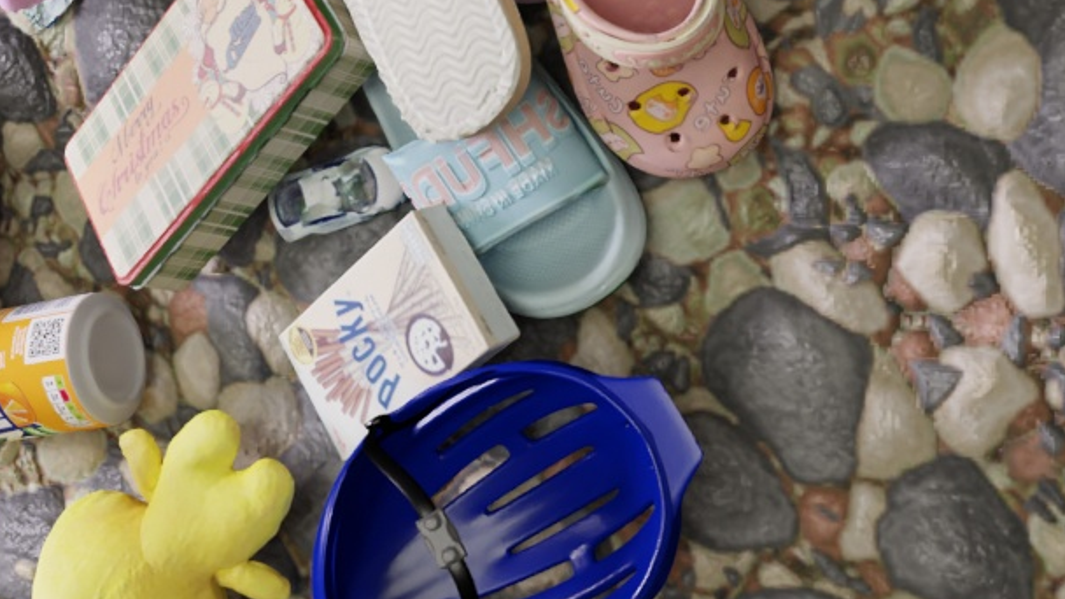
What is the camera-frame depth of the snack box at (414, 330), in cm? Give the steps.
Edge pixels: (302, 384), (480, 261)
Actual size across the view ≈ 11.5 cm
Size in pixels = sqrt((480 - 302)^2 + (384 - 261)^2) = 216 px
Focal length ≈ 1610 px
Depth = focal length * actual size / size in pixels = 1610 * 11.5 / 216 = 85.7 cm
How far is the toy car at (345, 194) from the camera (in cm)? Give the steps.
Edge pixels: (271, 221), (393, 173)
Actual size across the view ≈ 7.3 cm
Size in pixels = sqrt((393 - 271)^2 + (221 - 173)^2) = 131 px
Depth = focal length * actual size / size in pixels = 1610 * 7.3 / 131 = 89.7 cm
